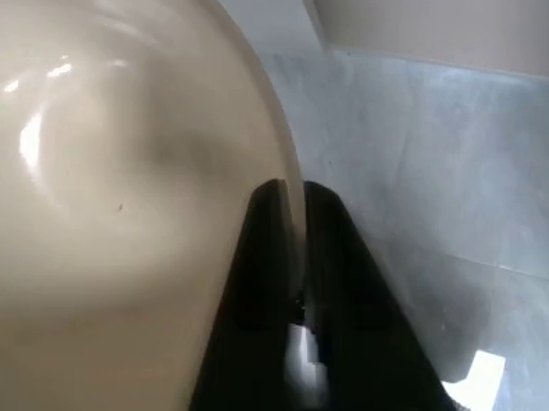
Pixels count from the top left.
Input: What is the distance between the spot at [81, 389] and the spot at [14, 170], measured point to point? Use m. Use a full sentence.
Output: The distance from the spot at [81, 389] to the spot at [14, 170] is 0.090 meters.
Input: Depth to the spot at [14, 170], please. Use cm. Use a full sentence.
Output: The range from the camera to the spot at [14, 170] is 17.9 centimeters.
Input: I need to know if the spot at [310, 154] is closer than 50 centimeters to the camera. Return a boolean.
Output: False
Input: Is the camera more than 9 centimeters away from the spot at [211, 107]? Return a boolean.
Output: True
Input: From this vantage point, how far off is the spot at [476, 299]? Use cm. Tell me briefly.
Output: The spot at [476, 299] is at a depth of 71.0 centimeters.
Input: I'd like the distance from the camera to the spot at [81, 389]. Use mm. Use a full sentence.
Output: Seen from the camera, the spot at [81, 389] lies at a depth of 159 millimeters.
